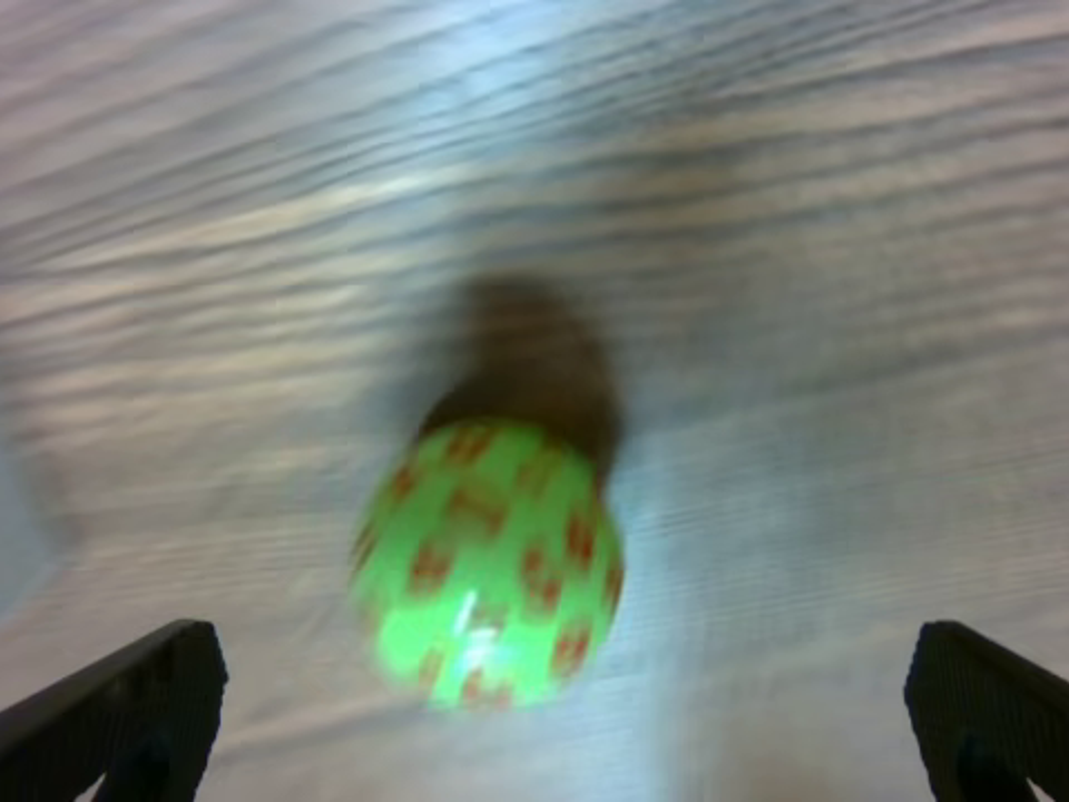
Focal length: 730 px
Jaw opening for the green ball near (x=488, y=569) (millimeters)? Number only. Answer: 60
